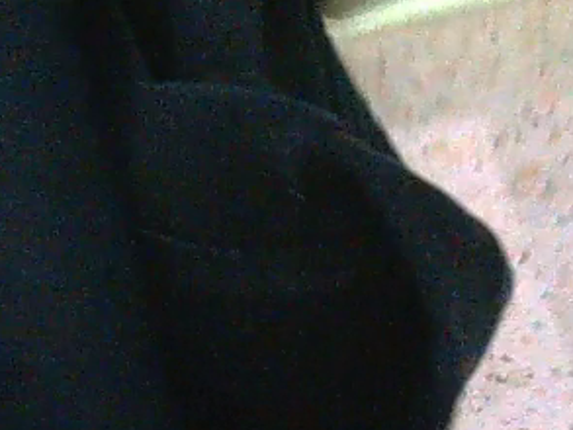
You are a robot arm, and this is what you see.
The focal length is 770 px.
### Between the spot at (464, 165) and the spot at (538, 276), what's the distance? [m] Tell me briefly.
The straight-line distance between the spot at (464, 165) and the spot at (538, 276) is 0.032 meters.

### how far is the spot at (544, 393) from the spot at (485, 204) in real life
[m] Tell me briefly.
The 3D distance between the spot at (485, 204) and the spot at (544, 393) comes to 0.047 meters.

### Estimate how far the spot at (550, 315) lies from the spot at (527, 317) in the physical scene. [m] Tell me briefly.
The Euclidean distance from the spot at (527, 317) to the spot at (550, 315) measures 0.005 meters.

### Please tell me the depth of the spot at (550, 315) as seen from the camera. [m] Tell me briefly.
The distance between the lens and the spot at (550, 315) is 0.186 meters.

### From where this photo was taken, how far away is the spot at (485, 204)? [m] Tell me briefly.
Along the camera's viewing axis, the spot at (485, 204) is 0.189 meters out.

### i need the depth for the spot at (527, 317)
[m] Tell me briefly.
From the lens, the spot at (527, 317) is about 0.186 meters away.

